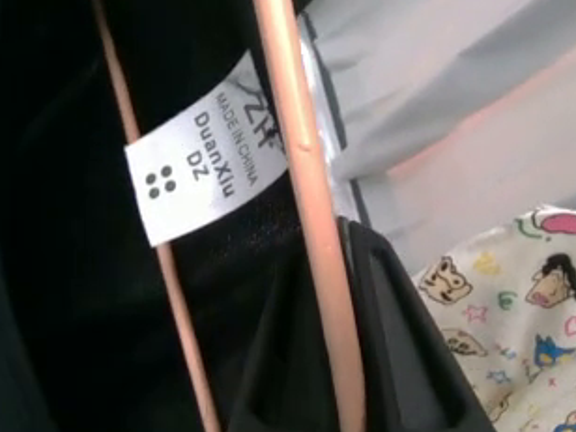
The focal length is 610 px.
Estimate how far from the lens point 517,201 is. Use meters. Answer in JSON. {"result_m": 1.38}
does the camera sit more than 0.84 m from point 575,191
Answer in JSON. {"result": true}
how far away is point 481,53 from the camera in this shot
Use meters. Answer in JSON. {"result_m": 1.41}
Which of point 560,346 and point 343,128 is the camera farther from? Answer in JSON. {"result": "point 343,128"}
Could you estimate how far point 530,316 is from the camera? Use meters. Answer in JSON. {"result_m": 0.55}
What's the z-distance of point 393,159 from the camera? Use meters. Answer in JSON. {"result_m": 1.64}
